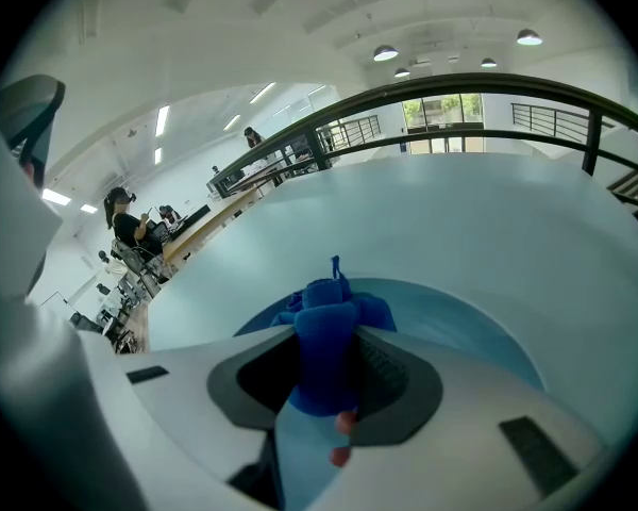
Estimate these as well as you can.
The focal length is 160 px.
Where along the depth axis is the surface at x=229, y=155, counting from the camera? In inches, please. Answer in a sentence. From where the picture was taken, the surface at x=229, y=155 is about 206.1 inches away.
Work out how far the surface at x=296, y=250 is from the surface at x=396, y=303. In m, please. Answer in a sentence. From the surface at x=296, y=250 to the surface at x=396, y=303 it is 0.194 meters.
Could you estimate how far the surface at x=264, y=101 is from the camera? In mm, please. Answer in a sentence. Measured from the camera, the surface at x=264, y=101 is 3961 millimeters away.
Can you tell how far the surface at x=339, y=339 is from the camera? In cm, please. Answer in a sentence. The distance between the lens and the surface at x=339, y=339 is 8.8 centimeters.
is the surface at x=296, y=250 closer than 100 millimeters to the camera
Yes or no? No
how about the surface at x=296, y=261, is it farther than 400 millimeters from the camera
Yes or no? No
